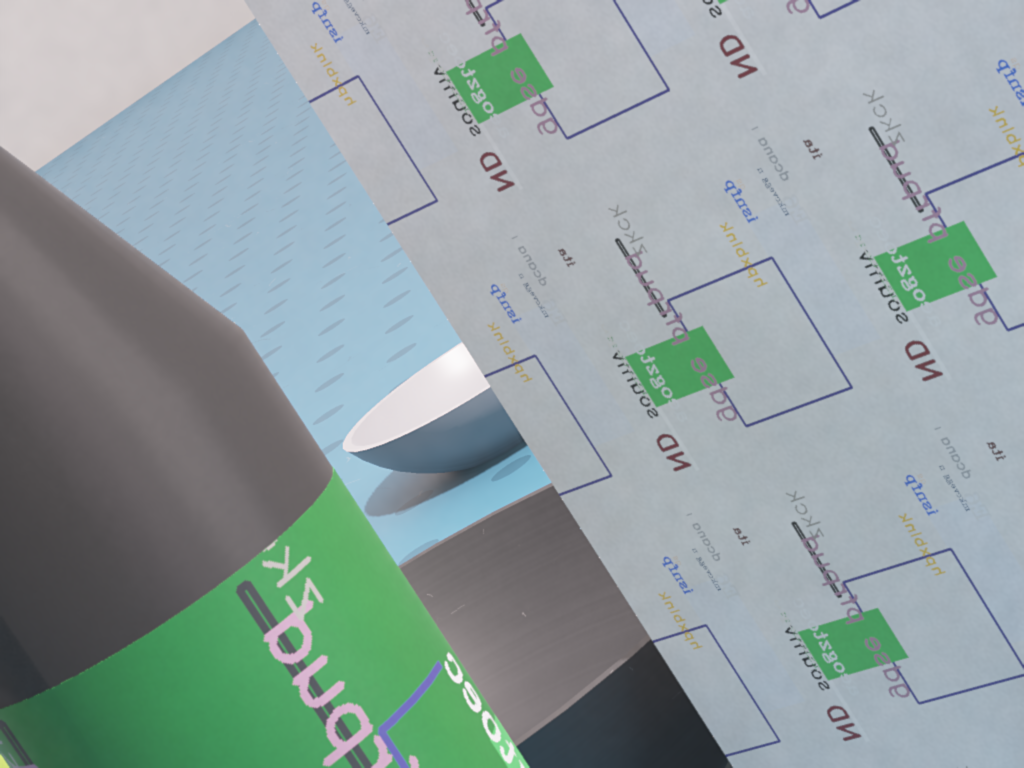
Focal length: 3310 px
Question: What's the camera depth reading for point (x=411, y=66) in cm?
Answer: Approximately 50.9 centimeters

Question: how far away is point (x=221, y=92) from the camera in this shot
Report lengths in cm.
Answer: Approximately 323.2 centimeters

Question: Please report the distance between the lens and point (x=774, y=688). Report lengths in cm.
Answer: Approximately 53.4 centimeters

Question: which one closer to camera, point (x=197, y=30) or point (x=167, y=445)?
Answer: Point (x=167, y=445)

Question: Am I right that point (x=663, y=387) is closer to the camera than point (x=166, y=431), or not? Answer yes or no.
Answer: No

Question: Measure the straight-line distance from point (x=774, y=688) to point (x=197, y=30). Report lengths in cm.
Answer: Approximately 360.6 centimeters

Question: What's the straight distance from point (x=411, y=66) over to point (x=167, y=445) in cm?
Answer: Approximately 10.1 centimeters

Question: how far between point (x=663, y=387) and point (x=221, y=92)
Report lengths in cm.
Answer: Approximately 275.1 centimeters

